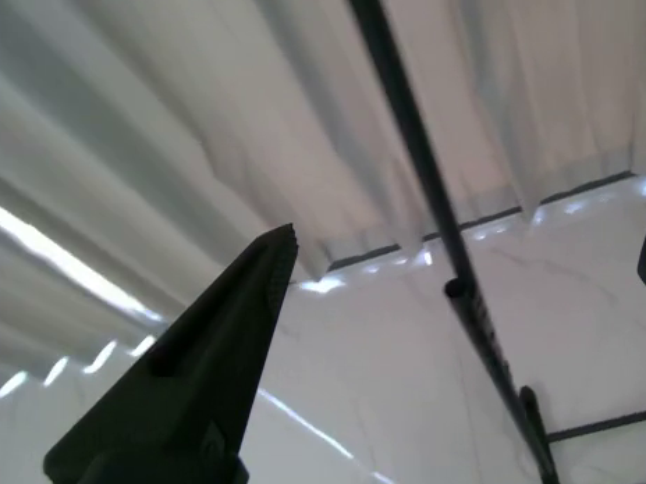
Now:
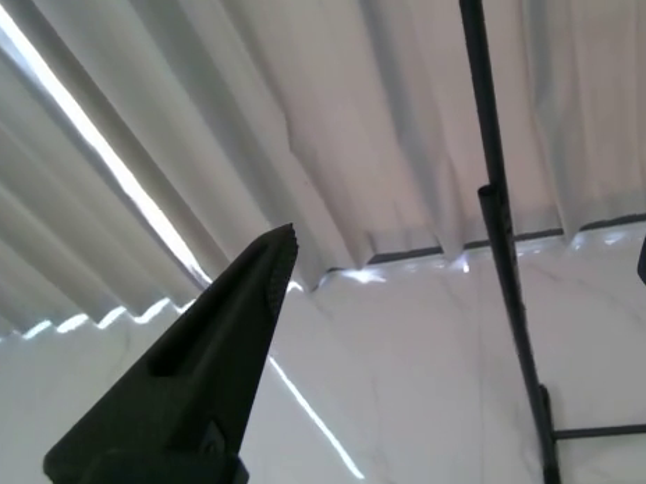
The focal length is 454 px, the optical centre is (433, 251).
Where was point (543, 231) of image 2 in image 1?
[502, 212]
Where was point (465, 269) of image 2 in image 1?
[428, 261]
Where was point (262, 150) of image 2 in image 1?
[182, 179]
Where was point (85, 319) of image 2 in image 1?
[24, 377]
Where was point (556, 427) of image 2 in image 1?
[547, 430]
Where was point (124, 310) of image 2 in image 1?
[68, 362]
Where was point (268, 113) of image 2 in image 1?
[178, 139]
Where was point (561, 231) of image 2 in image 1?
[520, 209]
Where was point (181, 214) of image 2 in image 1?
[106, 260]
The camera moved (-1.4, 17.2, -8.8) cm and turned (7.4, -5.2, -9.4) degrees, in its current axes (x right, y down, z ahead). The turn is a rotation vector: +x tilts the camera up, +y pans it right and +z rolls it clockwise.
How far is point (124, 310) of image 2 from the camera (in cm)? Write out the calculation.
In image 1: (68, 362)
Lens distortion: small
With the camera's turn undone = (68, 362) rotated by (-7.4, 5.2, 9.4) degrees = (105, 360)
Disparity in y = 360 - 310 = 50 px
Pixels from centre = 360 - 251 = 109 px
Depth = (focal length · move down - pixels from centre · move ahead) / disparity = (454 · 17.2 - 109 · (-8.8)) / 50 = (7808.8 - (-959.2)) / 50 = 8768 / 50 = 175.4 cm
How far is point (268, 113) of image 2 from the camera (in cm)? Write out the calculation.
In image 1: (178, 139)
Lens distortion: small
With the camera's turn undone = (178, 139) rotated by (-7.4, 5.2, 9.4) degrees = (251, 169)
Disparity in y = 169 - 113 = 56 px
Pixels from centre = 169 - 251 = -82 px
Depth = (focal length · move down - pixels from centre · move ahead) / disparity = (454 · 17.2 - (-82) · (-8.8)) / 56 = (7808.8 - 721.6) / 56 = 7087.2 / 56 = 126.6 cm
